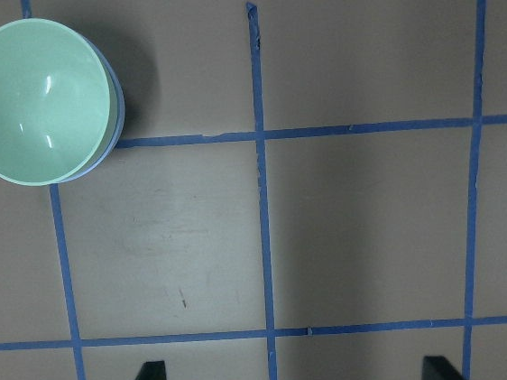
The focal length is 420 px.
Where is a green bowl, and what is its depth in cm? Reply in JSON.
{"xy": [42, 97], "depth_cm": 44.3}
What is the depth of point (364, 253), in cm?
48.9
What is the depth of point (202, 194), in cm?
47.6
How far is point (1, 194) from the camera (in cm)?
47.6
